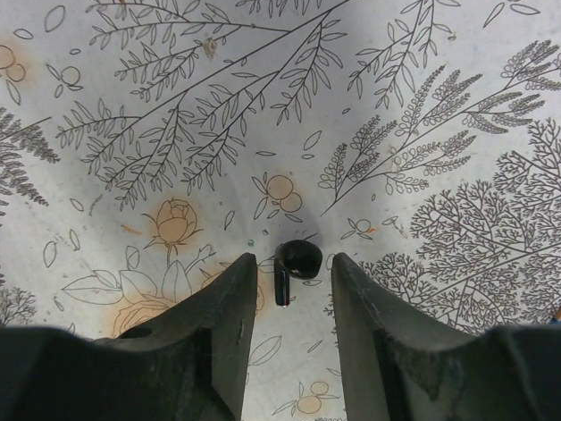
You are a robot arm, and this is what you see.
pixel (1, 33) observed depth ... 14 cm
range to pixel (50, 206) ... 16 cm
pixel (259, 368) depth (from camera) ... 18 cm
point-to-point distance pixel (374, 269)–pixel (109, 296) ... 11 cm
